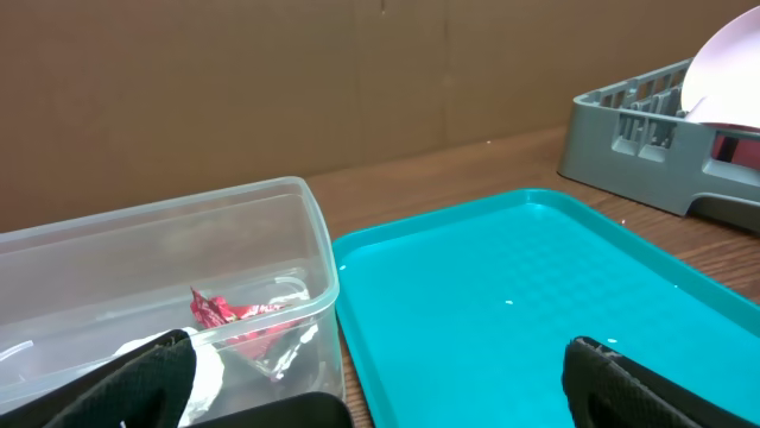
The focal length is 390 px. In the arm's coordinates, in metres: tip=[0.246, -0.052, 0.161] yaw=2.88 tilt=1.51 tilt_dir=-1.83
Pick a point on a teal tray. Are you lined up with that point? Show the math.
Teal tray: at (505, 274)
Spot straight below the gripper: below the picture
Gap right in the picture ~ 0.109 m
Gap up in the picture ~ 0.229 m
Picture right, in the arm's axes = (cos(yaw), sin(yaw)) = (cos(2.88), sin(2.88)) = (-0.966, 0.259)
Picture up, in the arm's axes = (-sin(yaw), cos(yaw)) = (-0.259, -0.966)
Move = gap right * picture right + gap up * picture up = 0.109 * (-0.966, 0.259) + 0.229 * (-0.259, -0.966) = (-0.165, -0.193) m
Goal = tip + move = (0.246, -0.052) + (-0.165, -0.193) = (0.081, -0.245) m
Distance to move = sqrt((-0.165)**2 + (-0.193)**2) = 0.254 m
Lined up (within 0.02 m)? 0.254 >= 0.02, so no
